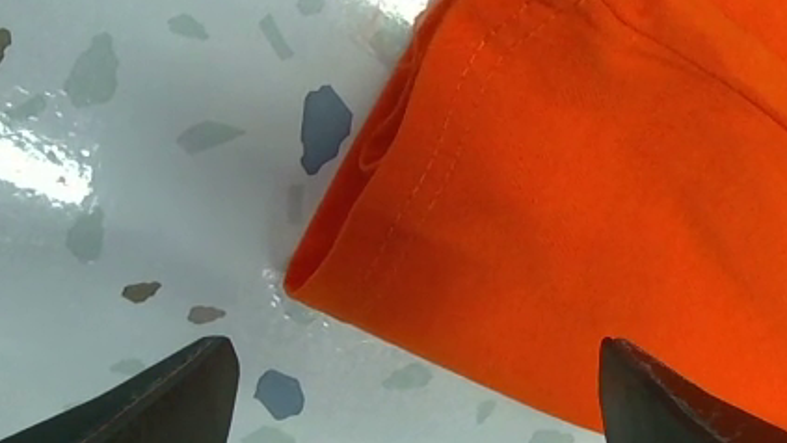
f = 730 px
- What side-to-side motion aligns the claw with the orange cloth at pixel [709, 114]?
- Right 8.1 cm.
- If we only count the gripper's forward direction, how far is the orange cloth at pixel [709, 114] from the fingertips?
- 8.0 cm.
